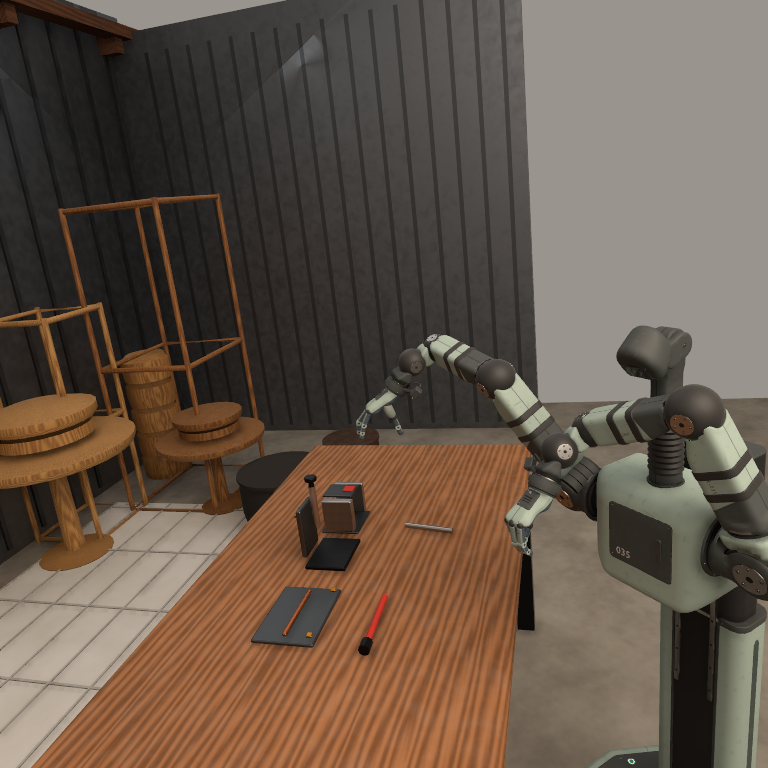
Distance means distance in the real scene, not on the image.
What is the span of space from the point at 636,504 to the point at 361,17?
406.7 cm

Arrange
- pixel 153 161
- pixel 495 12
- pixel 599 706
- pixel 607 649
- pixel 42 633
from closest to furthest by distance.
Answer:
pixel 599 706
pixel 607 649
pixel 42 633
pixel 495 12
pixel 153 161

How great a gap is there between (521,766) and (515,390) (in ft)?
4.491

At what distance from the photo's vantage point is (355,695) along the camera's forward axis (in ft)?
4.382

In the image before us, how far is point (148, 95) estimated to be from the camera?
4.777 m

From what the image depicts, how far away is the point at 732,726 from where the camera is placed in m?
1.410

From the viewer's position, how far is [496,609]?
155.4cm

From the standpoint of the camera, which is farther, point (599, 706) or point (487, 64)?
point (487, 64)

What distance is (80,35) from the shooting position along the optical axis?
174.98 inches

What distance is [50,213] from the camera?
413.1cm

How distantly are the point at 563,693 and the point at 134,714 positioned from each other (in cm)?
157.6

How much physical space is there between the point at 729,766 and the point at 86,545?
130.84 inches

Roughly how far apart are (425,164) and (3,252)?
2.702 meters

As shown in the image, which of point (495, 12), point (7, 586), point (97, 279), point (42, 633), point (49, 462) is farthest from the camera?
point (97, 279)

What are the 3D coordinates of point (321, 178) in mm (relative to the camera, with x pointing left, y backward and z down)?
(451, -4648, -1481)

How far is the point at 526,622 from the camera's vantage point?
8.700 ft

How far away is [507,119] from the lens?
4.231 m

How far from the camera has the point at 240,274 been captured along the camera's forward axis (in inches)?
197.96

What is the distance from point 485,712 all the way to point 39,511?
354.8 centimetres

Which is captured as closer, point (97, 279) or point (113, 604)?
point (113, 604)

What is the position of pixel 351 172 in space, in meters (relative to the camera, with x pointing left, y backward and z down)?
(0.231, -4.582, -1.503)

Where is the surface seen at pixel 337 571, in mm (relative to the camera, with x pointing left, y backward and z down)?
(129, -1788, 520)

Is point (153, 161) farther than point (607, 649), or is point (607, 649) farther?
point (153, 161)
